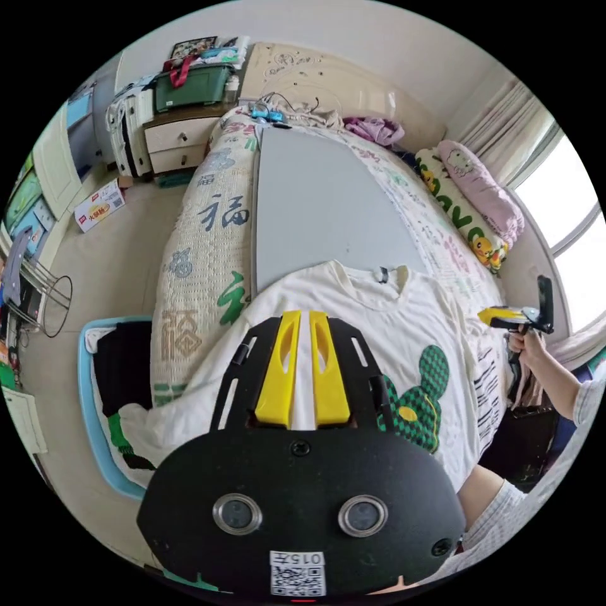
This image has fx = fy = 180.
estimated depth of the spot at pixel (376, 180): 59.2 cm.
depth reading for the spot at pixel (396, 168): 79.5 cm.
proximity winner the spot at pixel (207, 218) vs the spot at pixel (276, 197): The spot at pixel (207, 218).
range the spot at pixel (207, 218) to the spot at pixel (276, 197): 16.3 cm.
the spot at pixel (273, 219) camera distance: 32.6 cm.
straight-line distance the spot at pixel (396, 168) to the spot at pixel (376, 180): 45.6 cm.
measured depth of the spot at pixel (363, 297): 30.9 cm.
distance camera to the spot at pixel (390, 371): 27.9 cm.
